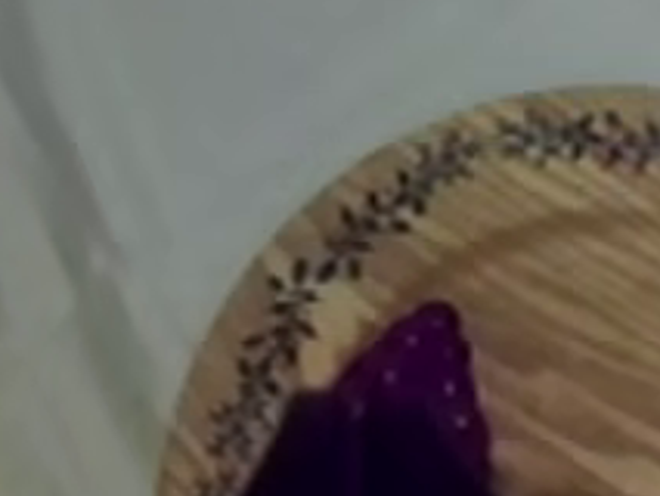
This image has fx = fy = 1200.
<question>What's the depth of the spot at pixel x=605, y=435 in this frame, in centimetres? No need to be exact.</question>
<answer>Around 44 cm</answer>
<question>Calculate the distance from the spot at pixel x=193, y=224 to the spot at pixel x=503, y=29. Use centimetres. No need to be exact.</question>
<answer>Around 16 cm</answer>
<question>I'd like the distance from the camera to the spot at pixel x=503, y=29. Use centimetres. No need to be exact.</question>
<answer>Around 51 cm</answer>
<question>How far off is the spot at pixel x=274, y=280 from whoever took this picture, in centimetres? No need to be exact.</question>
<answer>Around 48 cm</answer>
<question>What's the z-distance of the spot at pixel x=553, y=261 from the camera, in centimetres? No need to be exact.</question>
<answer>Around 46 cm</answer>
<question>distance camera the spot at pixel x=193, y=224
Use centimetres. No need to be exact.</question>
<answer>Around 50 cm</answer>
